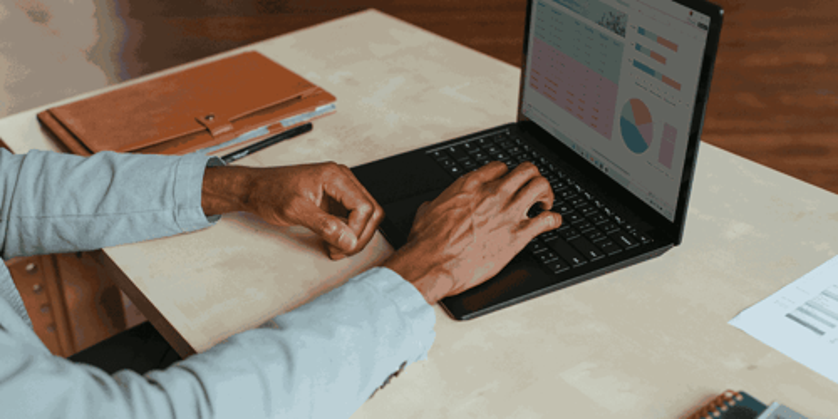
(1) From where the camera stands, is the laptop keyboard at (569,201) or the black pen at (267,143) closer?
Solution: the laptop keyboard
(2) I need to know if pixel (736,263) is closer than 100 cm to the camera. Yes or no?
Solution: yes
(3) What is the true 3D distance from the black pen at (267,143) to the laptop keyboard at (569,201)? (Unit: cm) No need to be exact.
Solution: 34 cm
(4) What's the distance to pixel (555,170) from the camera position? (Unit: cm) No need to be exact.
Solution: 88 cm
(5) At what distance from the camera does pixel (7,183) appear? (Unit: cm) No need to be exact.
Solution: 83 cm
(6) What depth does the camera see pixel (669,2) at? (Unit: cm) No need to be exact.
Solution: 71 cm
(7) Kindly provide the distance between pixel (736,263) and pixel (669,2). (Unit: cm) No need to be exact.
Solution: 23 cm
(8) How far off is pixel (7,183) from pixel (555,170)? (Unit: cm) No need to be exact.
Solution: 51 cm
